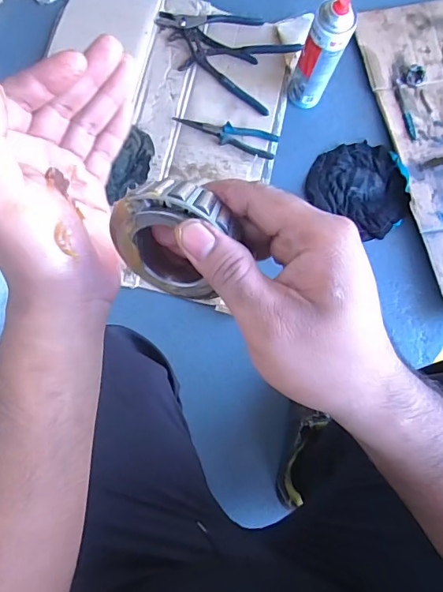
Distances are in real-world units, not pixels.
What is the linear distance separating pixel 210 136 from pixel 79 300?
68.0 cm

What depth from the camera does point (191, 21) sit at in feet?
2.896

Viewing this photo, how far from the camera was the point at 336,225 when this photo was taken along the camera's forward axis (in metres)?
0.195

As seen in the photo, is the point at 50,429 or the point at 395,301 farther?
the point at 395,301

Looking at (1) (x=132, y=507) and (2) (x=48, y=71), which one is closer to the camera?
(2) (x=48, y=71)

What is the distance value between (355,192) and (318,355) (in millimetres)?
718

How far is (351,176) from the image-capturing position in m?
0.840

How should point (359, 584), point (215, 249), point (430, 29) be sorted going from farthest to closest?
point (430, 29), point (359, 584), point (215, 249)

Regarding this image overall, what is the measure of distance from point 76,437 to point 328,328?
0.543 feet

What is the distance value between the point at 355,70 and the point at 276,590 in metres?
0.921

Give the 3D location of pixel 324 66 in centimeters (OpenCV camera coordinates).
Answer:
(18.1, -40.2, 77.3)

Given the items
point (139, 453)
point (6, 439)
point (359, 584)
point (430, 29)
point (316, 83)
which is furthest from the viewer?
point (430, 29)

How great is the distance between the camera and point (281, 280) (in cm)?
20.3

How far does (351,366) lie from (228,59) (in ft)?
2.827

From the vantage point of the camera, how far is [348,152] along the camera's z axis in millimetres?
859

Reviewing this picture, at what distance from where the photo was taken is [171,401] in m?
0.524

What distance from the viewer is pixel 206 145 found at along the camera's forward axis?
836mm

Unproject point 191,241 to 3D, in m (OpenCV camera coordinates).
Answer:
(-0.013, -0.025, 0.200)

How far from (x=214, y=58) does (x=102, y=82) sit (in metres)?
0.706

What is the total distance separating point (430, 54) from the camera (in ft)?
3.038

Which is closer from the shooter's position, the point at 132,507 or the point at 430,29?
the point at 132,507

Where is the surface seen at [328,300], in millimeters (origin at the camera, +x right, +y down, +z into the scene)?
(45, 2, 187)

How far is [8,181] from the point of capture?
0.660ft
